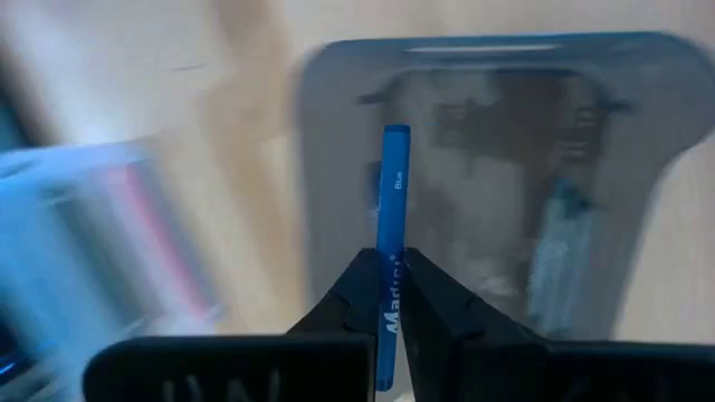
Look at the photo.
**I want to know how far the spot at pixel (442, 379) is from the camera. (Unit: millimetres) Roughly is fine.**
~64 millimetres

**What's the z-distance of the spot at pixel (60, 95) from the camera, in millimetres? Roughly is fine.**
~320 millimetres

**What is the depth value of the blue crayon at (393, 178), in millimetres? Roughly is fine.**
~95 millimetres

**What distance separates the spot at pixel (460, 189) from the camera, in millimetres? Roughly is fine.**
~216 millimetres

